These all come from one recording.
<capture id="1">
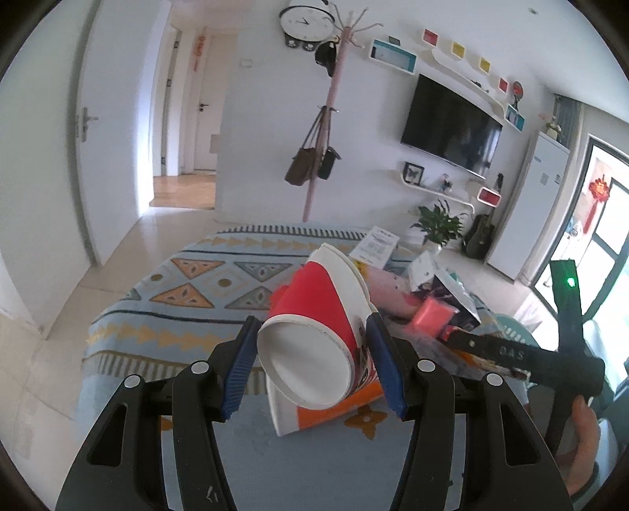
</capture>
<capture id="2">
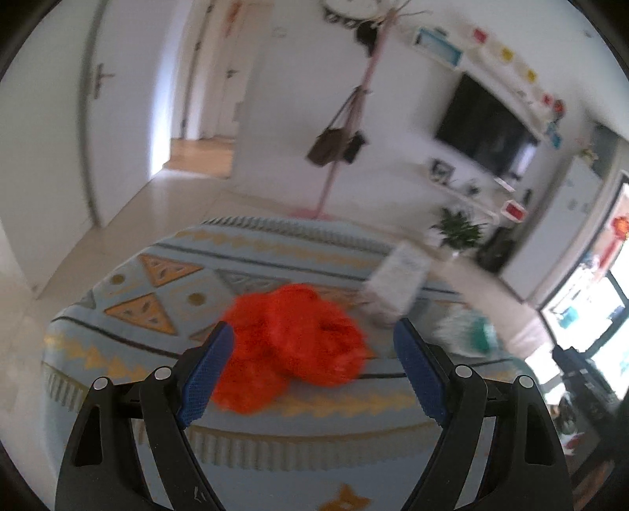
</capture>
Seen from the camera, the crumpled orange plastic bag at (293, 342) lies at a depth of 0.2 m.
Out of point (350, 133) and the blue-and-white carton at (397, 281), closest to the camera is the blue-and-white carton at (397, 281).
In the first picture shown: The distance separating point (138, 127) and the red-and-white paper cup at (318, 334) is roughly 2.2 m.
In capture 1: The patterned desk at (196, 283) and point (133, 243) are 1.6 m apart.
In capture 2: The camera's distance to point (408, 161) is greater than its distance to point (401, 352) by 1.5 m.
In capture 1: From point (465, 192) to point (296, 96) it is 1.8 m.
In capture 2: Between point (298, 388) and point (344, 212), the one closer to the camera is point (298, 388).
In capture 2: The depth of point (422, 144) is 1.5 m.
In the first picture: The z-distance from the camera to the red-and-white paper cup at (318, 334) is 0.1 m.
